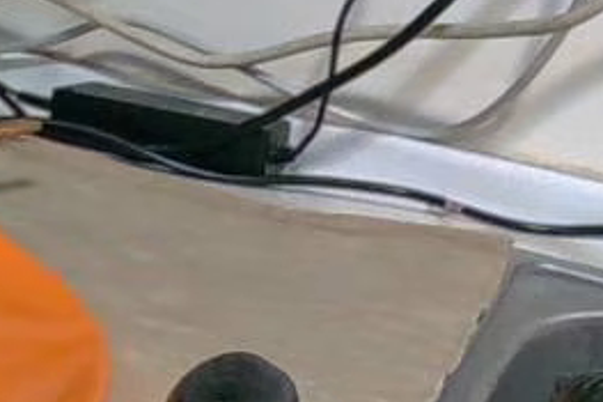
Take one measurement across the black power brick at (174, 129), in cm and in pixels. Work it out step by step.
Real span ≈ 14.1 cm
Endpoints: (50, 107), (282, 150)
Span in pixels = √((282 - 50)² + (150 - 107)²) = 236 px
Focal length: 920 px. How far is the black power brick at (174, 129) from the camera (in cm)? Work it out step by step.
Depth = focal length × real span / span in pixels = 920 × 14.1 / 236 = 55.0 cm
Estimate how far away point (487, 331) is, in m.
0.351
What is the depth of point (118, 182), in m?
0.457
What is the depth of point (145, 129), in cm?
53.4
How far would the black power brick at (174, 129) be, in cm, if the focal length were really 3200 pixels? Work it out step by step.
Depth = focal length × real span / span in pixels = 3200 × 14.1 / 236 = 191.2 cm
